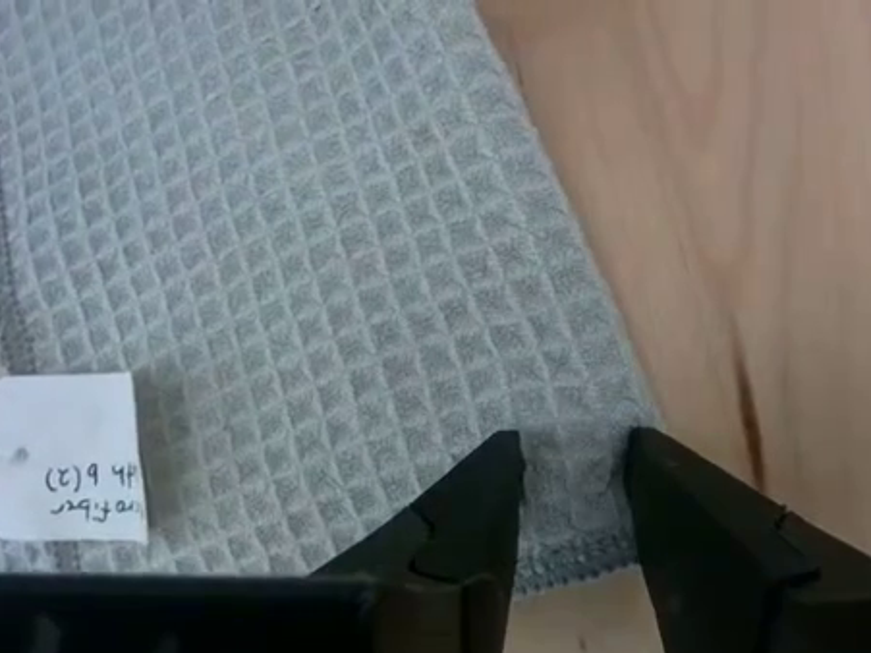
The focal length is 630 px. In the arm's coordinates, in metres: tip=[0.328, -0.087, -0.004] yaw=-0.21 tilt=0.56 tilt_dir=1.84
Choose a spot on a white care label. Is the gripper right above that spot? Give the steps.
White care label: at (68, 458)
Where the gripper would land: (579, 463)
Offset right in the image ≈ -0.102 m
Offset up in the image ≈ 0.001 m
Image right, in the arm's axes = (cos(yaw), sin(yaw)) = (cos(-0.21), sin(-0.21)) = (0.978, -0.208)
Image up, in the arm's axes = (-sin(yaw), cos(yaw)) = (0.208, 0.978)
Move = offset right × image right + offset up × image up = -0.102 × (0.978, -0.208) + 0.001 × (0.208, 0.978) = (-0.100, 0.022) m
Goal = tip + move = (0.328, -0.087) + (-0.100, 0.022) = (0.228, -0.065) m
Distance to move = √((-0.100)² + 0.022²) = 0.102 m
Lined up (within 0.02 m)? 0.102 ≥ 0.02, so no
